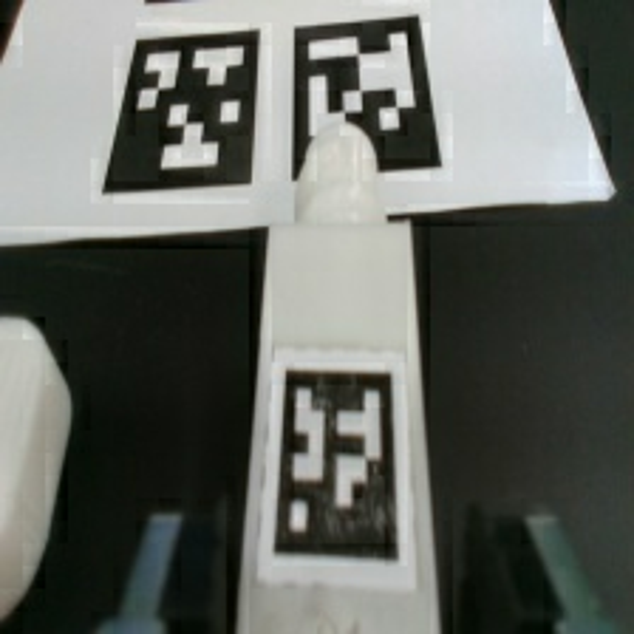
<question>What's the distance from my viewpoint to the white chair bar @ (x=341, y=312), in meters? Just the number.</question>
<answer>0.088</answer>
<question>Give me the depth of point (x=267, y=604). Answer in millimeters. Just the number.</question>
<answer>69</answer>
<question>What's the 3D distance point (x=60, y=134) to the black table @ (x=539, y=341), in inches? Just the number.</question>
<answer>6.2</answer>
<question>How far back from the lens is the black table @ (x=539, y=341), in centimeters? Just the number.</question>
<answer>11.8</answer>
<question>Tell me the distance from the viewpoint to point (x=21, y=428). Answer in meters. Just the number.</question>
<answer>0.093</answer>
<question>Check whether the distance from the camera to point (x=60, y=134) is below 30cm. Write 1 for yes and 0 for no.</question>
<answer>1</answer>
